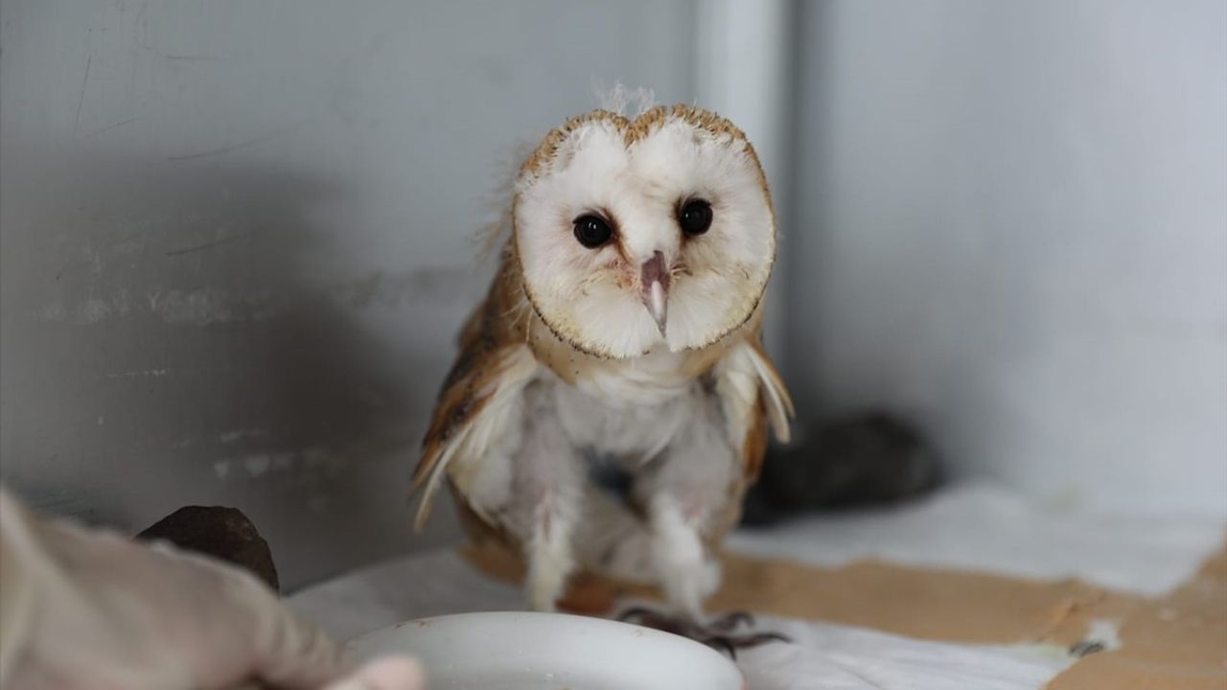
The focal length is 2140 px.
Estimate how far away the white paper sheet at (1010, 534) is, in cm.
84.8
